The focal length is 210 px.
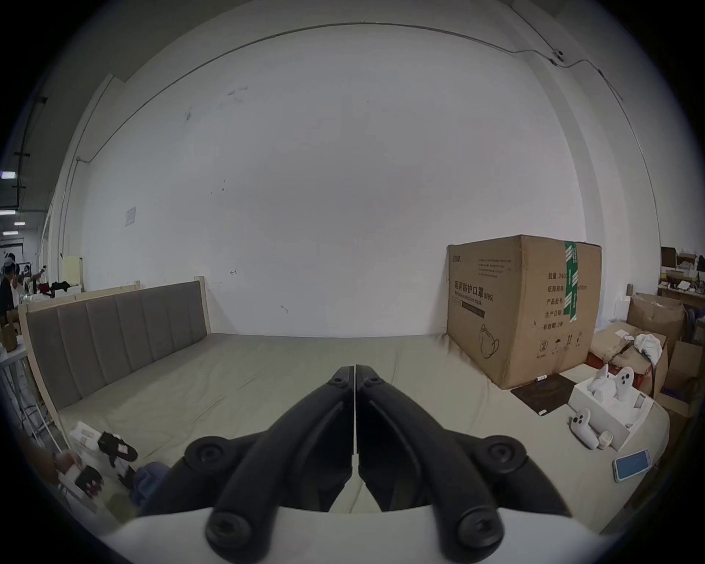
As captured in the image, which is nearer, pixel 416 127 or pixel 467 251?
pixel 467 251

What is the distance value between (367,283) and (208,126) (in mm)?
1702

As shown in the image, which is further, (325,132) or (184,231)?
(184,231)

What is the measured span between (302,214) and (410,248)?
620mm

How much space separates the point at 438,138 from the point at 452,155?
13.7 cm

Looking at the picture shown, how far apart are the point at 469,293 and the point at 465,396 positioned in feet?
1.544

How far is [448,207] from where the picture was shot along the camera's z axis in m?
1.034

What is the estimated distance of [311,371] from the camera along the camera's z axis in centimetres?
75.3

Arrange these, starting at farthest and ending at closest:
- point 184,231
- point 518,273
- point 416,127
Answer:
point 184,231, point 416,127, point 518,273

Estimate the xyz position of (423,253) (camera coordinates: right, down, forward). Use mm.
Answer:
(383, -154, 1076)

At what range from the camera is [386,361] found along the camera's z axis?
824 millimetres

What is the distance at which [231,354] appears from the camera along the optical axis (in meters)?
0.881

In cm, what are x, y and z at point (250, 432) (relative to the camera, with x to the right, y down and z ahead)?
(-26.0, 38.4, 40.2)

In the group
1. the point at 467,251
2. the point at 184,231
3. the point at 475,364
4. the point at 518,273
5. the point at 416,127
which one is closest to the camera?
the point at 518,273

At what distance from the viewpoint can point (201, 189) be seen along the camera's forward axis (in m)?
1.110

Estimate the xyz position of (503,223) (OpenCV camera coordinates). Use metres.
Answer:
(0.906, -0.351, 1.010)

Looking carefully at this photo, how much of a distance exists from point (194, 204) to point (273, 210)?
26.07 inches

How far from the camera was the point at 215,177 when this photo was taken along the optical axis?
109.9cm

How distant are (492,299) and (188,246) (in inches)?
69.04

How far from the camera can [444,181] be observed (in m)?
1.017

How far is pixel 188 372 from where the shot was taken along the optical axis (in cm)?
64.5

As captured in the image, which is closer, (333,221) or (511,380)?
(511,380)

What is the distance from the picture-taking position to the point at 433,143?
99.1 cm
